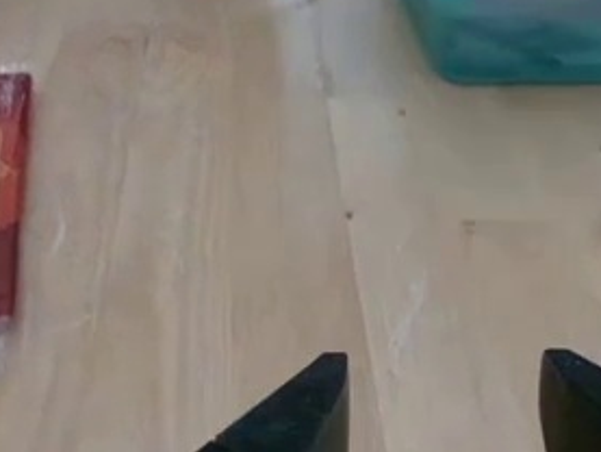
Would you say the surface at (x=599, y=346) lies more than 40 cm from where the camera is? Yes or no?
No

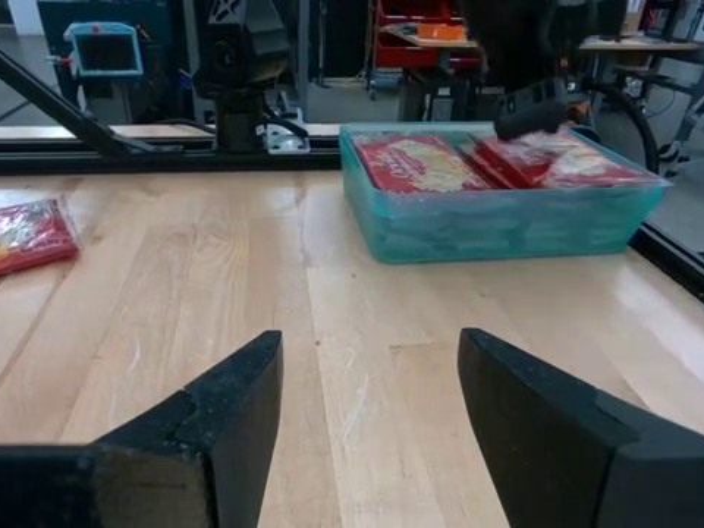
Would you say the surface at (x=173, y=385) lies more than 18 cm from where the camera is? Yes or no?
Yes

